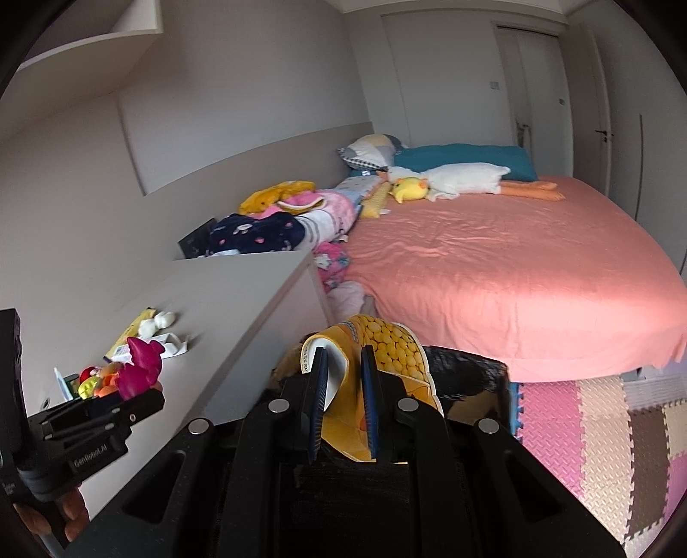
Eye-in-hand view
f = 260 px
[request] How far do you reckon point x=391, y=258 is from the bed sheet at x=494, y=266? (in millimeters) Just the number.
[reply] 365
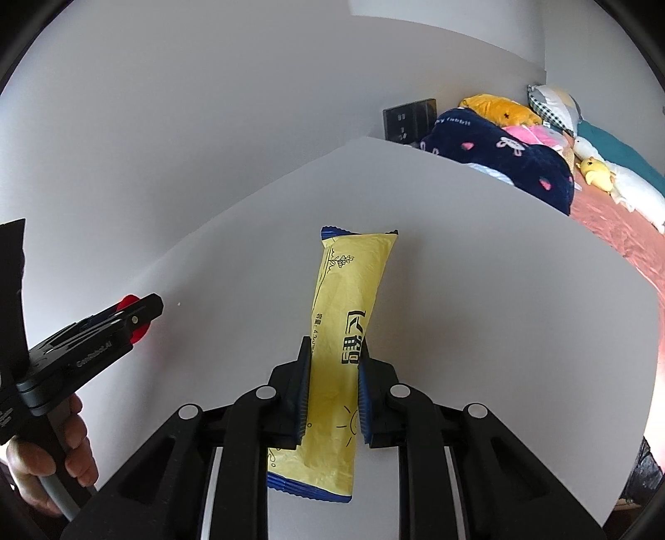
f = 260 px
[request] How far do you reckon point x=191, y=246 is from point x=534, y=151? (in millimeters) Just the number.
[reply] 532
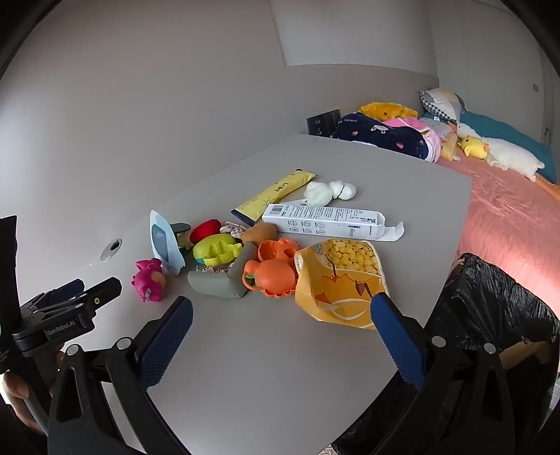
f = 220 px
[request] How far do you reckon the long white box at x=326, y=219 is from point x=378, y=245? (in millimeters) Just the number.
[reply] 68
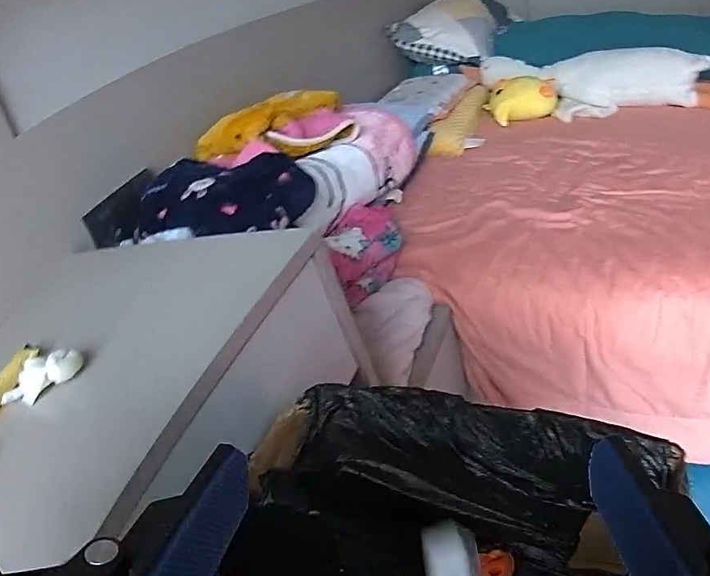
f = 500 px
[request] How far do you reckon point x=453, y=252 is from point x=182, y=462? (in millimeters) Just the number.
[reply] 654
